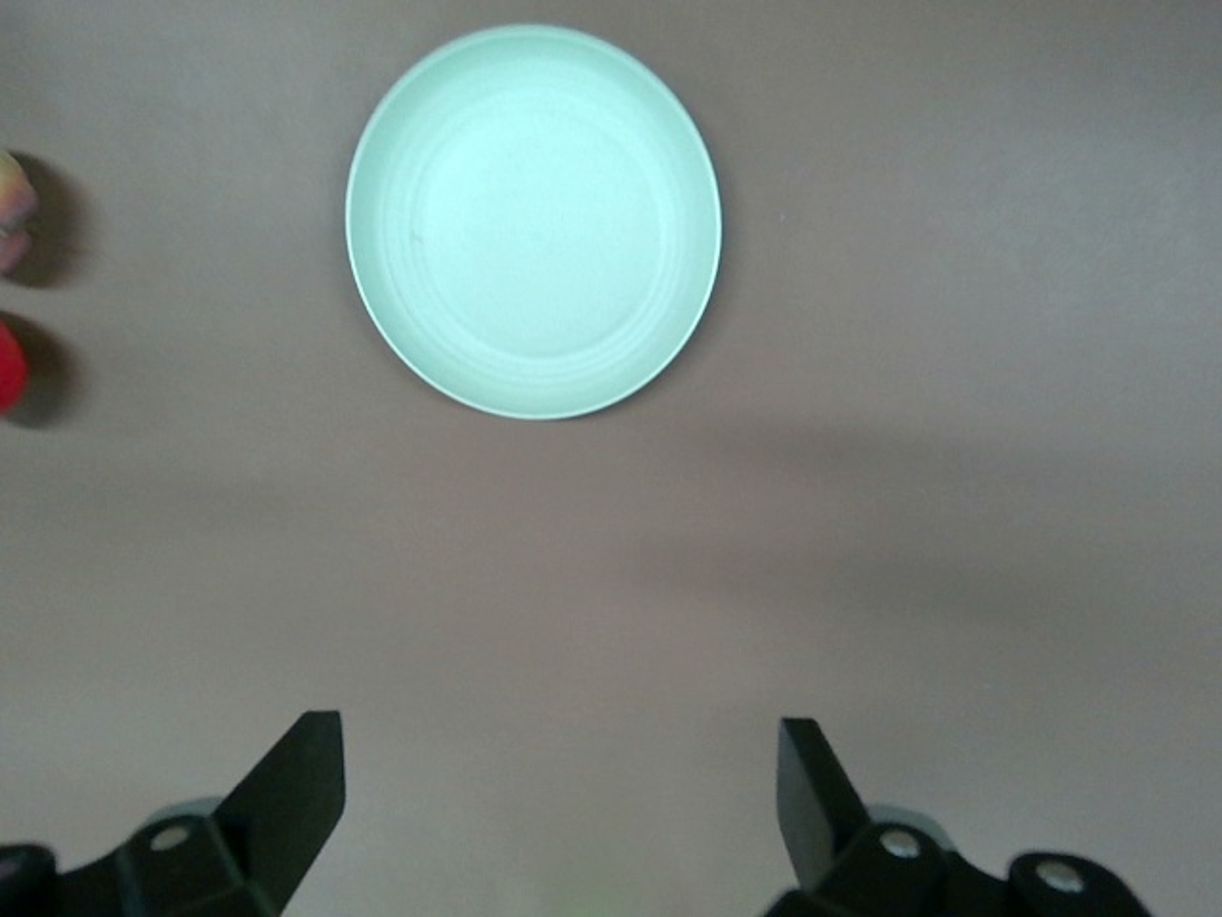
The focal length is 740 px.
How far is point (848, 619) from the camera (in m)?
0.530
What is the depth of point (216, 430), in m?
0.500
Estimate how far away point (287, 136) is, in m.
0.451
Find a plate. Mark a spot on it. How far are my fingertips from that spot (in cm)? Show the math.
Where the fingertips would meet: pixel (567, 730), depth ≈ 16.4 cm
Plate: pixel (531, 214), depth ≈ 45.7 cm
Ahead = object depth - fingertip depth = 45.7 - 16.4 = 29.3 cm
Right of the fingertips ≈ -4.1 cm
Down from the fingertips ≈ -21.2 cm
Straight-line distance = √(ahead² + right² + down²) = √(29.3² + (-4.1)² + (-21.2)²) = 36.4 cm
